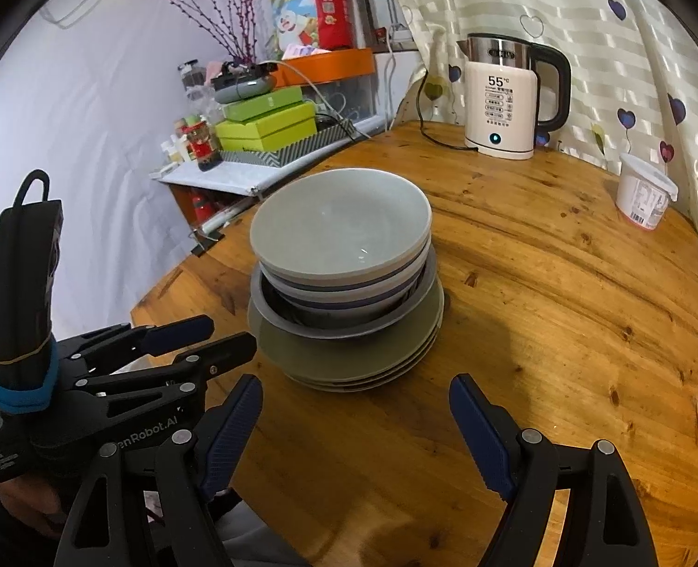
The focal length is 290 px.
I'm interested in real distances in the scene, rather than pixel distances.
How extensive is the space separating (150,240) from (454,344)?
1175mm

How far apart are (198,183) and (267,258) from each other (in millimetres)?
632

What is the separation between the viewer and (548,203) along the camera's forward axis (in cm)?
31.4

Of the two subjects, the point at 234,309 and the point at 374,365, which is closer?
the point at 374,365

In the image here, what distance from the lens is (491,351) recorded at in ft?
0.634

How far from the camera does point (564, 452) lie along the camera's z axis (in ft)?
0.193

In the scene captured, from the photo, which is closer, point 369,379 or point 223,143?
point 369,379

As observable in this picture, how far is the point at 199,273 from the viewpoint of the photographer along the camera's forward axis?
0.329 meters

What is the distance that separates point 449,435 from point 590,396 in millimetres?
119

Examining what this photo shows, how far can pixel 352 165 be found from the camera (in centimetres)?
46.5

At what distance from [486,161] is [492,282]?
29.9 cm

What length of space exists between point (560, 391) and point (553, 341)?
0.147ft

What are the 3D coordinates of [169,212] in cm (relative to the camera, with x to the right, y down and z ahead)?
(-72.7, -29.9, 97.0)

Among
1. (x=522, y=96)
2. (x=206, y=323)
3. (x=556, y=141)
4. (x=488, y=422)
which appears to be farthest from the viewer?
(x=556, y=141)

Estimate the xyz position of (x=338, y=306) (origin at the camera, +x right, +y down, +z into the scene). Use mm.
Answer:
(-6, 12, 151)

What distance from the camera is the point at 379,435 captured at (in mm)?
167

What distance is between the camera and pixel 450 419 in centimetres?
16.5

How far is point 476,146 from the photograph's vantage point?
453 millimetres

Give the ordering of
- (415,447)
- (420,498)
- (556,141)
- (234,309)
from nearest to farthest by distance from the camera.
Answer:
(420,498) → (415,447) → (234,309) → (556,141)

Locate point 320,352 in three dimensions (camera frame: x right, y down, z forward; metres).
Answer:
(-0.018, 0.045, 0.180)

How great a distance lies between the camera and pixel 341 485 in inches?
5.75

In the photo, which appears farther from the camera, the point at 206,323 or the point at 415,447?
the point at 206,323

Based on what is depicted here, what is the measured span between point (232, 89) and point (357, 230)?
1.802ft
